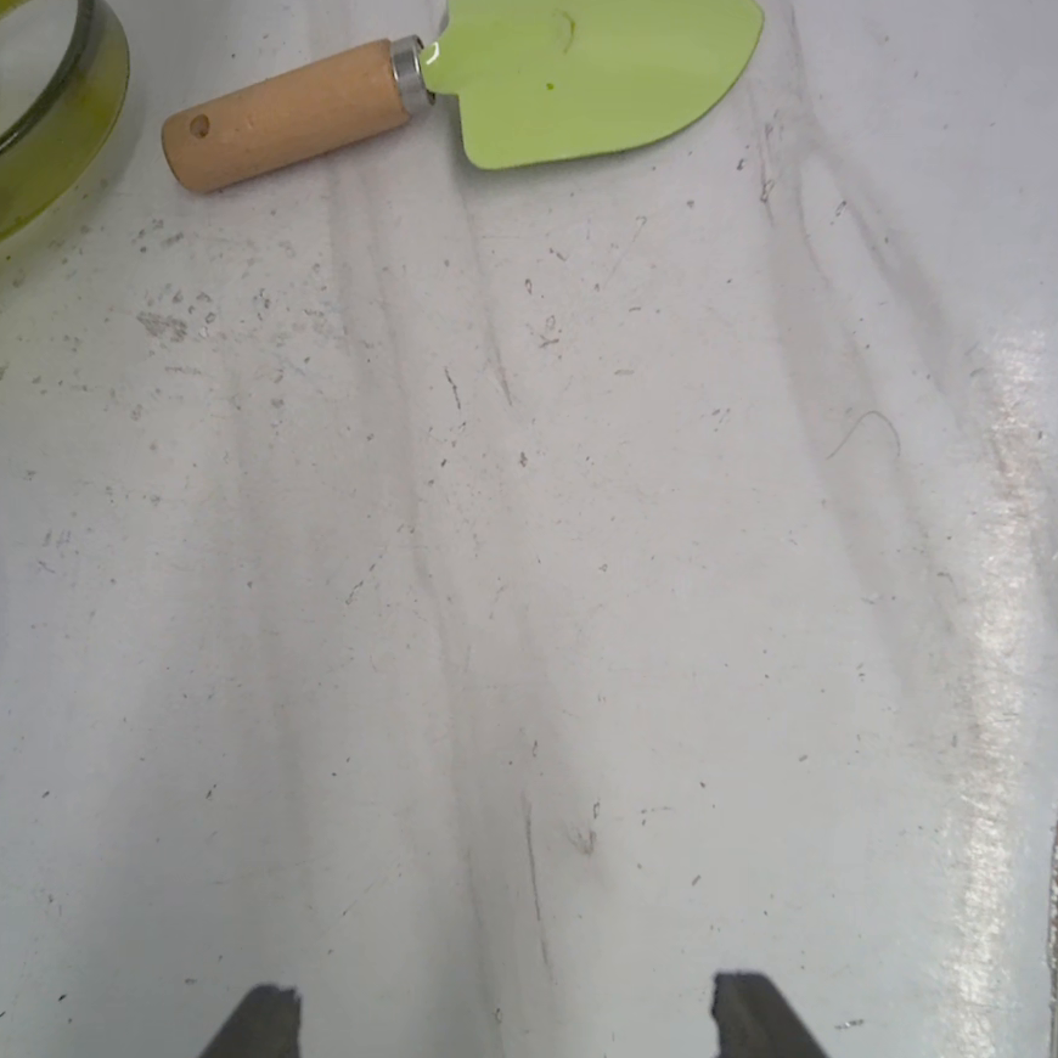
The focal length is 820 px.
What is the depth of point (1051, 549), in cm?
20.3
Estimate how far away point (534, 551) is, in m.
0.23
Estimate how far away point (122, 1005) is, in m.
0.22
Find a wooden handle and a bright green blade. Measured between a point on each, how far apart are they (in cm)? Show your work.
Wooden handle: at (335, 102), depth ≈ 24.4 cm
Bright green blade: at (586, 51), depth ≈ 24.1 cm
Difference across the image ≈ 7.6 cm
Depth difference = 24.4 - 24.1 = 0.3 cm
Straight-line distance = √(difference across the image² + depth difference²) = √(7.6² + 0.3²) = 7.6 cm
